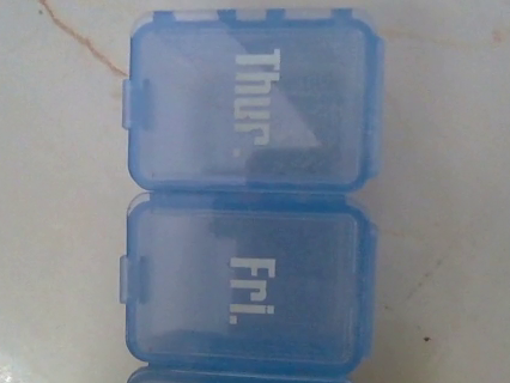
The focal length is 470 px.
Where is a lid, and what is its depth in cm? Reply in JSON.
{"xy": [244, 99], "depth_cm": 7.4}
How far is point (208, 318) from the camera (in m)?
0.077
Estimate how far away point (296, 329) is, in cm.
7.5
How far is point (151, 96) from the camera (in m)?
0.075
